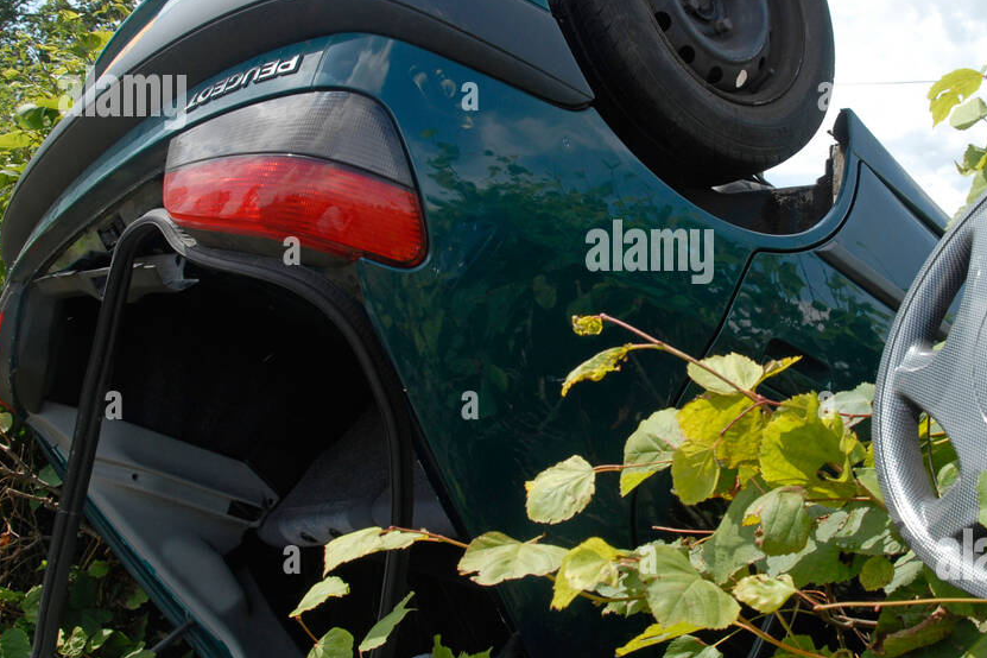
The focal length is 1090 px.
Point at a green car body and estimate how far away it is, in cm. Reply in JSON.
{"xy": [486, 266], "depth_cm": 130.1}
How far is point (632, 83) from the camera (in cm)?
148.1
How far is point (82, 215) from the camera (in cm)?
156.7
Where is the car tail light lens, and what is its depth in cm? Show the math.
Location: (298, 206)
Endpoints: (162, 184), (422, 225)
Size in the image = √((422 - 162)² + (225 - 184)²) = 263 px
True size ≈ 30.1 cm
Distance = focal length · true size / size in the image = 1090 · 30.1 / 263 = 124.7 cm
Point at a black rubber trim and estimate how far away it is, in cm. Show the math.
Location: (303, 16)
Endpoints: (30, 164), (548, 11)
Size in the image = √((548 - 30)² + (164 - 11)²) = 540 px
True size ≈ 68.5 cm
Distance = focal length · true size / size in the image = 1090 · 68.5 / 540 = 138.3 cm
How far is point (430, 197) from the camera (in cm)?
127.3
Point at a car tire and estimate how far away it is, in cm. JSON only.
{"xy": [687, 4], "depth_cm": 165.9}
